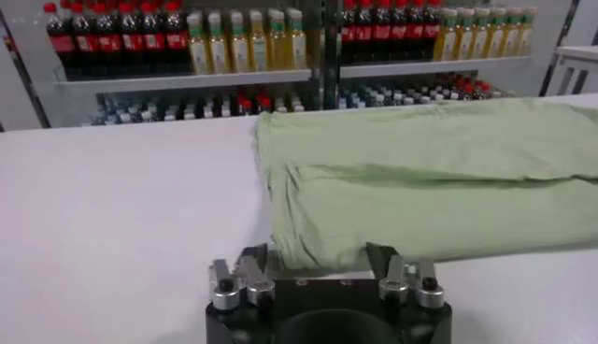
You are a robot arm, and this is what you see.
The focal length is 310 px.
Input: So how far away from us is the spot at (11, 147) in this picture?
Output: 0.4 m.
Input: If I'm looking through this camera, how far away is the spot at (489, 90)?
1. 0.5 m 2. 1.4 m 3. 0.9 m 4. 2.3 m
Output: 2
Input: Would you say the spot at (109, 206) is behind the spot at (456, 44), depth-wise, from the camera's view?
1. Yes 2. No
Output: 2
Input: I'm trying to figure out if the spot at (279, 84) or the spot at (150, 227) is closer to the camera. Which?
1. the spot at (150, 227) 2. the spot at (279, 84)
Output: 1
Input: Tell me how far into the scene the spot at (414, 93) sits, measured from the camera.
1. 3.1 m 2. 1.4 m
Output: 2
